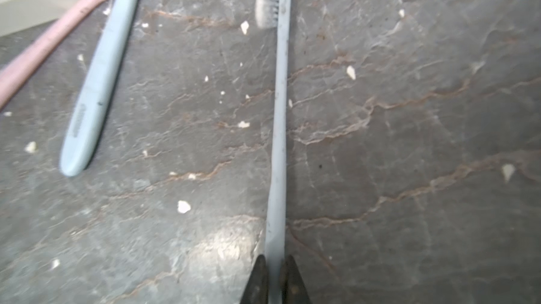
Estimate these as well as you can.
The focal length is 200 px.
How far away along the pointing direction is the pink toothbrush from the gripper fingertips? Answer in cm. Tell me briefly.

7.3 cm from the fingertips.

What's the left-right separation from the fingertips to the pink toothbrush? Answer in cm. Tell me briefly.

13.5 cm left or so.

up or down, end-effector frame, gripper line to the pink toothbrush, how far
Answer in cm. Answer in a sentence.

Go 9.1 cm up.

